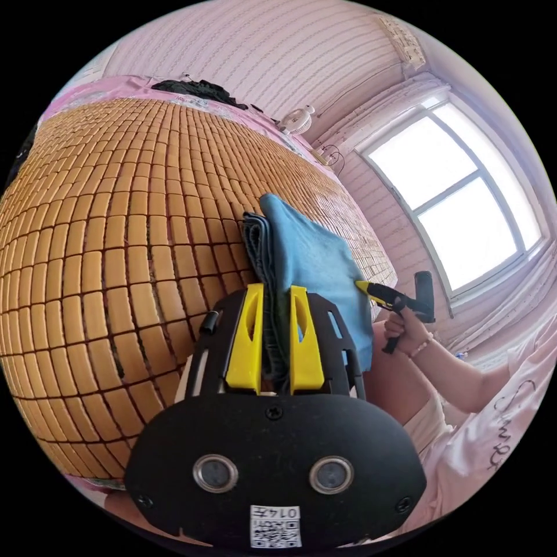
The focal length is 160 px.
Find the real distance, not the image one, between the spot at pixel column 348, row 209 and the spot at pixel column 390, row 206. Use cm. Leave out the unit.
109.2
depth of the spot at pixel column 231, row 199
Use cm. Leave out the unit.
25.0
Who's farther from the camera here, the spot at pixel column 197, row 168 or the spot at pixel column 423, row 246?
spot at pixel column 423, row 246
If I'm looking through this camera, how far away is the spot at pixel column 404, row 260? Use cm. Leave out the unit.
147.1
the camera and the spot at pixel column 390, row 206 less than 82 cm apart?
nope
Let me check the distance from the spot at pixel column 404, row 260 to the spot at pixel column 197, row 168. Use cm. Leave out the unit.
194.3
